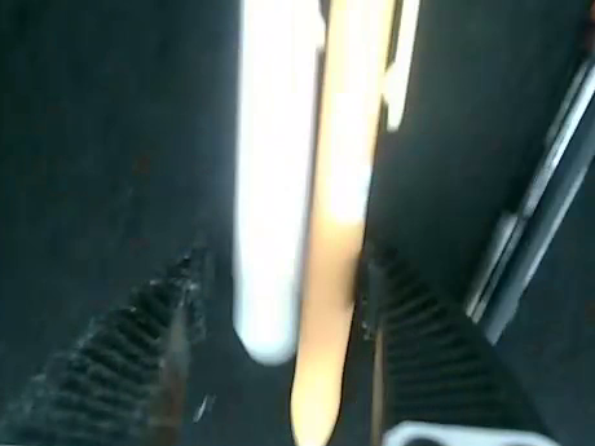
- how far is it the spot at 83,171 to the orange pen at 351,145
Answer in a sentence.
- I'd say 55 mm.
- How far apart are the white pen at 277,119 and the spot at 117,402 in real space, point to point? Tell me briefly.
- Estimated: 55 mm.
- Is the orange pen at 351,145 more distant from the camera than 230 mm? True or false?
- False
- need distance the spot at 485,123 to the spot at 26,128
Tell me briefly.
- Looks like 91 mm.
- Estimate the distance from the camera to the white pen at 277,119. Tell me briefly.
- Close to 107 mm.
